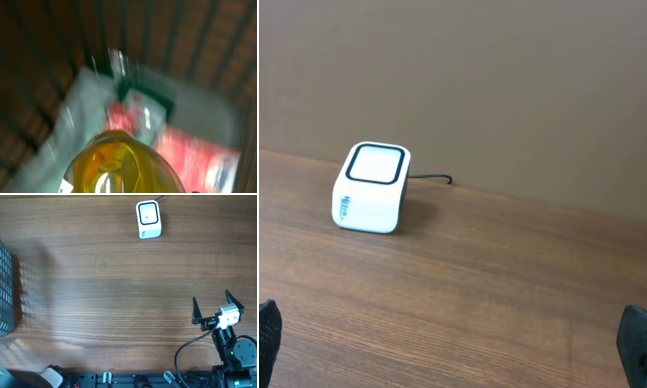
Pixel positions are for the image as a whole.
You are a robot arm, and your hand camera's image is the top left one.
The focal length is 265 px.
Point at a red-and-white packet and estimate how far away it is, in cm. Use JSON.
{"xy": [204, 163], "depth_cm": 22.2}
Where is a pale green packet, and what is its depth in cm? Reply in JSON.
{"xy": [60, 152], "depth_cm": 30.9}
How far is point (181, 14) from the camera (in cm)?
28.7
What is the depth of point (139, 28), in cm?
32.7
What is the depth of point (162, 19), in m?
0.303
